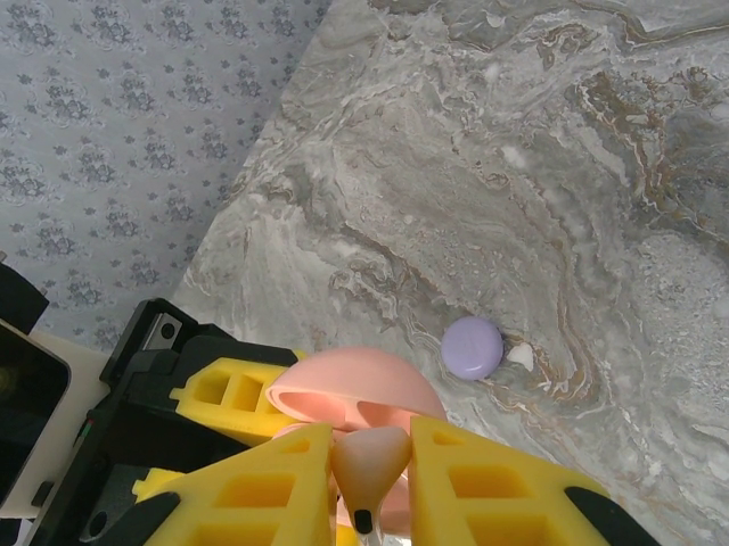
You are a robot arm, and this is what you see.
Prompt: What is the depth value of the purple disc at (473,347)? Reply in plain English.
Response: That's 337 mm.

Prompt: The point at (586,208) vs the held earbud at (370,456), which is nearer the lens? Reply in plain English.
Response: The held earbud at (370,456) is nearer.

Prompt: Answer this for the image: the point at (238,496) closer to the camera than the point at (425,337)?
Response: yes

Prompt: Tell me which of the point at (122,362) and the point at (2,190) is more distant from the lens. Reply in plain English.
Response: I'd go with the point at (2,190).

